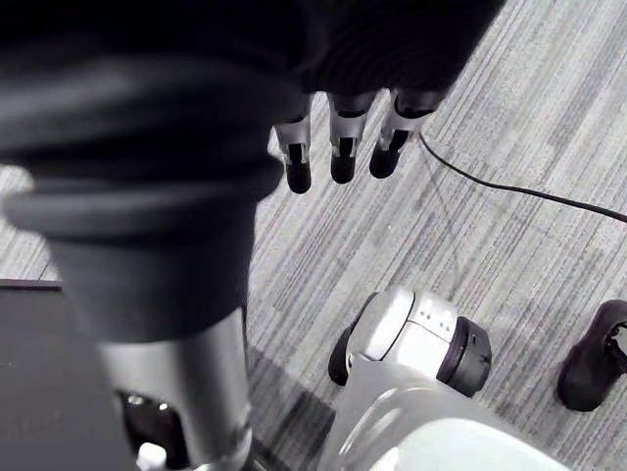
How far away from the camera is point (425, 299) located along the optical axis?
0.25 m

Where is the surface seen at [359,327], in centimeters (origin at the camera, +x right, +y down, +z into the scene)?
(5.7, 8.6, 31.1)

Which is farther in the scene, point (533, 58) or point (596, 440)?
point (533, 58)

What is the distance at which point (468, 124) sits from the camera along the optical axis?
54.8 cm

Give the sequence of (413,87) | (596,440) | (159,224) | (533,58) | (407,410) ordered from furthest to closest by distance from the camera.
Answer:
(533,58)
(596,440)
(407,410)
(413,87)
(159,224)

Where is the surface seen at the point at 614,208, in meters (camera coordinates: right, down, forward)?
(0.510, -0.060, 0.476)

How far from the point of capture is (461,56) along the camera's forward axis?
0.07 metres

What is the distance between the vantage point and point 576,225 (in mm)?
490

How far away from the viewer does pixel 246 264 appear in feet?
0.21

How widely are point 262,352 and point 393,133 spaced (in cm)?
56.5

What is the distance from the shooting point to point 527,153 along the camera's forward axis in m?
0.52

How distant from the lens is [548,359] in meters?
0.48

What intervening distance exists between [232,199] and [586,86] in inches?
28.50

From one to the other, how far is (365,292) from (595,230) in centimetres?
39.0

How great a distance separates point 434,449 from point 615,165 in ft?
2.14

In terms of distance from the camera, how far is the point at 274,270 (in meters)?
0.62

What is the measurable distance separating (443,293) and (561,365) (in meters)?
0.21

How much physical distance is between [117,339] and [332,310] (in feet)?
1.78

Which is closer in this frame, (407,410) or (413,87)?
(413,87)

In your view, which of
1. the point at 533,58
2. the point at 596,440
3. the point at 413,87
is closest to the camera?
the point at 413,87

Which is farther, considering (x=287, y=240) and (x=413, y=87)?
(x=287, y=240)

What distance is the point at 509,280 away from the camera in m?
0.51

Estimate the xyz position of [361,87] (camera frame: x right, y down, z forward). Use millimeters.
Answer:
(14, -39, 74)
